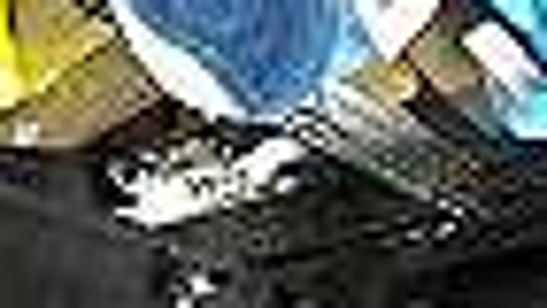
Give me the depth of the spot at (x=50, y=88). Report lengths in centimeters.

74.2 cm

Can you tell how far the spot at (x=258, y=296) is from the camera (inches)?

56.5 in

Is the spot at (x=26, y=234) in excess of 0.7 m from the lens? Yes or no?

yes

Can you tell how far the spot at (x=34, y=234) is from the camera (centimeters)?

105.9 cm

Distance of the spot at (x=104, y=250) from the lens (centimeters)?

116.0 cm

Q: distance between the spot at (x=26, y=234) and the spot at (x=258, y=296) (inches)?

21.7 in

